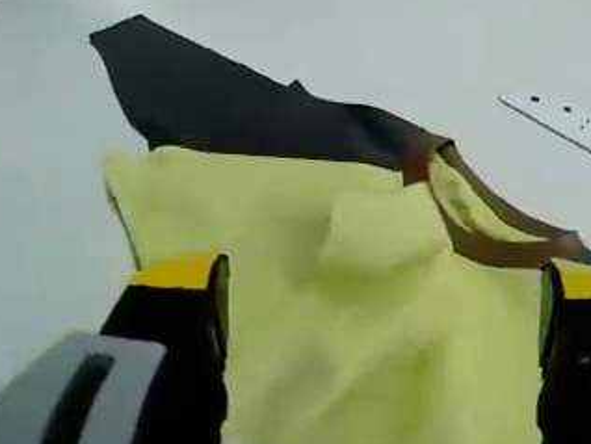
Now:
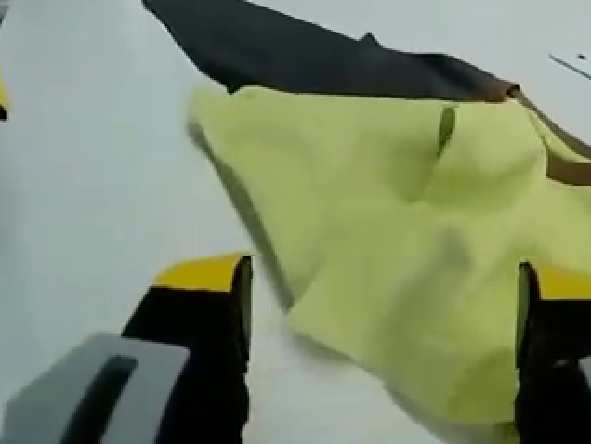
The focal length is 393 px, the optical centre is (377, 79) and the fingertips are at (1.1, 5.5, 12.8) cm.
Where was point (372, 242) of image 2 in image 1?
[256, 329]
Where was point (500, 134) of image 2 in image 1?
[394, 230]
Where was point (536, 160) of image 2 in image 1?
[438, 249]
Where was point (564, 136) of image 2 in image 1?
[495, 203]
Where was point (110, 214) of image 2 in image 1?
[34, 272]
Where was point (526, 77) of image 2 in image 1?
[467, 127]
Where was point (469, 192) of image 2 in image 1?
[356, 288]
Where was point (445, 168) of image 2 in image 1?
[329, 259]
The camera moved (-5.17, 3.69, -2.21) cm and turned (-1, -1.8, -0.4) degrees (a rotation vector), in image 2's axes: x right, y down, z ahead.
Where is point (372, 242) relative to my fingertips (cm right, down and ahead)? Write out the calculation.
Same point in image 1: (256, 329)
Lens distortion: too large to triangulate
Depth by eye ≈ 17.9 cm
Right of the camera ≈ -0.2 cm
Down from the camera ≈ 7.9 cm
From the fingertips = (right, down, depth) − fingertips = (-0.2, 7.9, 17.9) − (1.1, 5.5, 12.8) = (-1.3, 2.4, 5.1) cm
Would the fingertips close on that exact spot? no
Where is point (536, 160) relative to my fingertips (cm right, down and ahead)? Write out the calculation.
Same point in image 1: (438, 249)
Lens distortion: too large to triangulate
Depth by eye ≈ 19.6 cm
Right of the camera ≈ 8.5 cm
Down from the camera ≈ 4.4 cm
From the fingertips = (right, down, depth) − fingertips = (8.5, 4.4, 19.6) − (1.1, 5.5, 12.8) = (7.4, -1.1, 6.8) cm
Would the fingertips close on that exact spot? no
